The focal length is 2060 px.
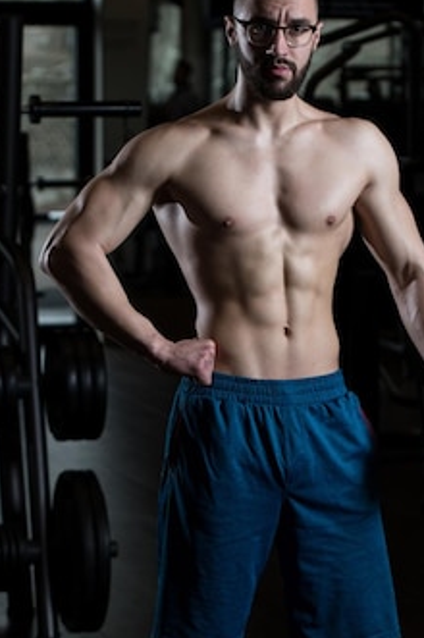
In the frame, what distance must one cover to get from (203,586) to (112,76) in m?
9.20

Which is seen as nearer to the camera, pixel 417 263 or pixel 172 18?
pixel 417 263

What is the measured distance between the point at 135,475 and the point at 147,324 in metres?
4.01

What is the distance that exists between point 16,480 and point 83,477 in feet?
0.79

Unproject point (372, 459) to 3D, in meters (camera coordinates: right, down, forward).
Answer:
(0.23, 0.20, 2.99)

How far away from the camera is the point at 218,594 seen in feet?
9.58

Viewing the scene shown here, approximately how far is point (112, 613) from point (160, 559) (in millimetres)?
1921

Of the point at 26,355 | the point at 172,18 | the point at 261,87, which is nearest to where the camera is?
the point at 261,87

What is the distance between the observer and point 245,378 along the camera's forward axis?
9.52 ft

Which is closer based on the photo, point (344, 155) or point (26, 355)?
point (344, 155)

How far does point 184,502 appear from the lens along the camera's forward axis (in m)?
2.93

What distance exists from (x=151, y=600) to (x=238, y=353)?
87.1 inches

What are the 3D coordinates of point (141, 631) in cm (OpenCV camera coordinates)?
(-16, 71, 470)

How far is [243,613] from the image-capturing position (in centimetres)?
296

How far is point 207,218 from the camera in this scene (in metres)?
2.86

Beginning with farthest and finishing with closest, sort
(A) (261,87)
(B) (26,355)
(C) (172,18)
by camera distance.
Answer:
1. (C) (172,18)
2. (B) (26,355)
3. (A) (261,87)

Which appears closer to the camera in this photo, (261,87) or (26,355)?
(261,87)

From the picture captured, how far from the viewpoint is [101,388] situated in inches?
175

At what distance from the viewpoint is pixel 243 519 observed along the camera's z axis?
2.91 metres

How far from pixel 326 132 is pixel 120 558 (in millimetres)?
2772

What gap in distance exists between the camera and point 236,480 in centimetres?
289

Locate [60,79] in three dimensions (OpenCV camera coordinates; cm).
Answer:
(-90, -143, 1239)

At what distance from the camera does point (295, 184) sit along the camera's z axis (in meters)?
2.87
